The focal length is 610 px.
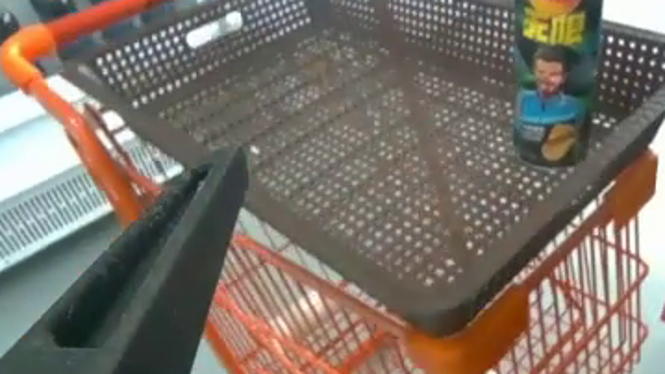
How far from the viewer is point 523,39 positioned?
1.480 feet

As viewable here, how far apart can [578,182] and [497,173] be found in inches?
5.87

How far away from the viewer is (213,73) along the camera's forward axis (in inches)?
30.15

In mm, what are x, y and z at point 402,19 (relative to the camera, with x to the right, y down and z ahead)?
(84, -194, 708)

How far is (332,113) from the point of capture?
0.653 meters

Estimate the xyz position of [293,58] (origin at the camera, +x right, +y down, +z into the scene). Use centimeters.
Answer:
(-4.3, -15.4, 75.3)

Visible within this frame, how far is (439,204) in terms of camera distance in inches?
20.37

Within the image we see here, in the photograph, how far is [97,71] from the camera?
2.285 ft

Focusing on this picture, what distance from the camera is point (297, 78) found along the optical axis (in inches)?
28.35

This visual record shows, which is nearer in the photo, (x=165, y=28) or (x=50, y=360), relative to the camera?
(x=50, y=360)

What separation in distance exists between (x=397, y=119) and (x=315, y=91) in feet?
0.380

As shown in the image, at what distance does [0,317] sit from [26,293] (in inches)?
3.09

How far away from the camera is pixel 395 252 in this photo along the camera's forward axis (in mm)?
485

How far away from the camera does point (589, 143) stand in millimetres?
523

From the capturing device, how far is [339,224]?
53.0 cm

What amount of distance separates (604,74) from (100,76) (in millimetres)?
518

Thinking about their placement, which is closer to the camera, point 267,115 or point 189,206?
point 189,206

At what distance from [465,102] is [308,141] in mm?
164

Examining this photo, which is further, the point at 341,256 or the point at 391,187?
the point at 391,187

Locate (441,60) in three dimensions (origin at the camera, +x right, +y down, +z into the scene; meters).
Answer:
(0.124, -0.143, 0.680)

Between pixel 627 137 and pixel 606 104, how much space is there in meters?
0.154

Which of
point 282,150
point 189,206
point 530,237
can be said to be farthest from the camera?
point 282,150

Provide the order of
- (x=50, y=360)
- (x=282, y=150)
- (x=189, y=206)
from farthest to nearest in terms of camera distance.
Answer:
(x=282, y=150) > (x=189, y=206) > (x=50, y=360)
